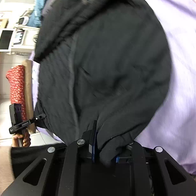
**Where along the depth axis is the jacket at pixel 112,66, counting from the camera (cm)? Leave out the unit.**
15.6

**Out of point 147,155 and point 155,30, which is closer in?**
point 147,155

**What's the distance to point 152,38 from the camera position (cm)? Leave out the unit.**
10.8

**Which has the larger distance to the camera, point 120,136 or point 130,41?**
point 130,41

